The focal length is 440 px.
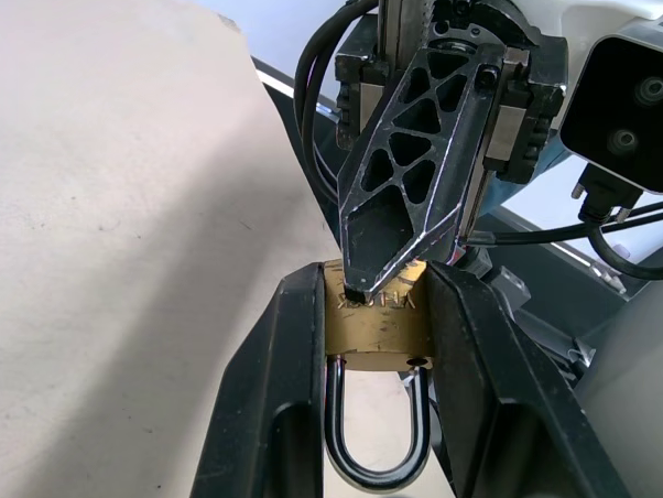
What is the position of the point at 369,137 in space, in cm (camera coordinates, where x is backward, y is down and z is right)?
(-9.7, -2.5, 0.9)

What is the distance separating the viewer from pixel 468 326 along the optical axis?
0.068m

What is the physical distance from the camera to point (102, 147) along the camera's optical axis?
0.236 metres

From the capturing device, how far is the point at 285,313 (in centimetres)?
7.5

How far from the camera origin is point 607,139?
0.132 metres

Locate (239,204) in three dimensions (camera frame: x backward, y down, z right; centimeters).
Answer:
(-26.9, -2.8, -5.7)

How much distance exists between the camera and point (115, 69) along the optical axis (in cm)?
29.6

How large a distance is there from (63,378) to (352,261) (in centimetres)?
12.0

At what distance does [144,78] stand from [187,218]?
0.140 meters

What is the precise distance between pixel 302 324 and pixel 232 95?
34.2 centimetres

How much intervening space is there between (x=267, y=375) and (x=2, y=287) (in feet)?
0.473

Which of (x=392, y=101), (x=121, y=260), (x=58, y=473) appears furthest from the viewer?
(x=121, y=260)

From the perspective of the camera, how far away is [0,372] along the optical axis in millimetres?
137

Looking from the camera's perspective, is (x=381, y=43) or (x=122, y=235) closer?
(x=381, y=43)

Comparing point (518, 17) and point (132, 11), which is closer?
point (518, 17)

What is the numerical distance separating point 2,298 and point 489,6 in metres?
0.185

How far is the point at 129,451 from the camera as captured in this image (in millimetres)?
142

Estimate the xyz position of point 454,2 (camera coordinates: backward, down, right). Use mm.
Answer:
(-120, -69, 34)

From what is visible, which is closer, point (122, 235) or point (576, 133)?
point (576, 133)

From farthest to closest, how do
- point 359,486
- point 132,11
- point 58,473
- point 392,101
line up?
point 132,11 → point 58,473 → point 392,101 → point 359,486

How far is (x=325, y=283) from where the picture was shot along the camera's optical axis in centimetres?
8.8

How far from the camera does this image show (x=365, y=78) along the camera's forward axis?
12.1 centimetres

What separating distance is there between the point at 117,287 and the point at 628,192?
198mm
